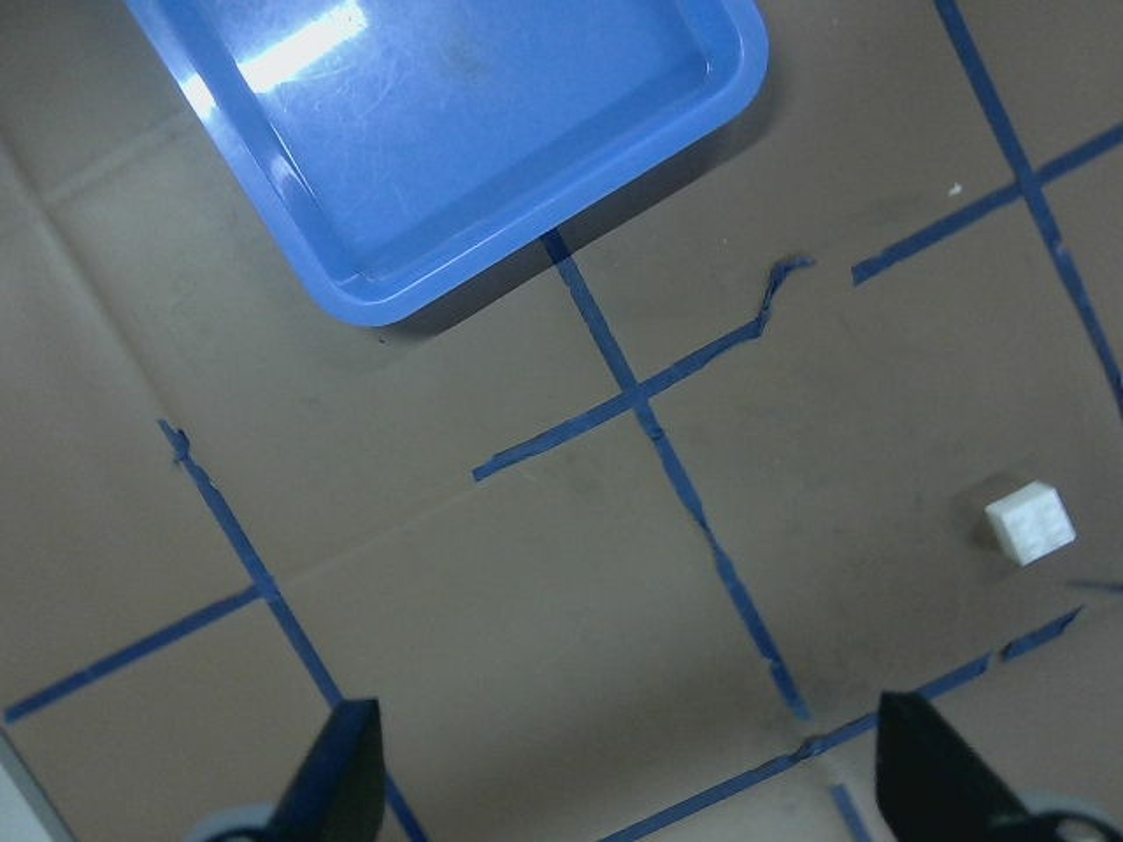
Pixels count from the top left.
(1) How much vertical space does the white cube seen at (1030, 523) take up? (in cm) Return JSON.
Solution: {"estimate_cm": 2.2}
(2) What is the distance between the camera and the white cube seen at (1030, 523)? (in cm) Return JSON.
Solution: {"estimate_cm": 44.0}
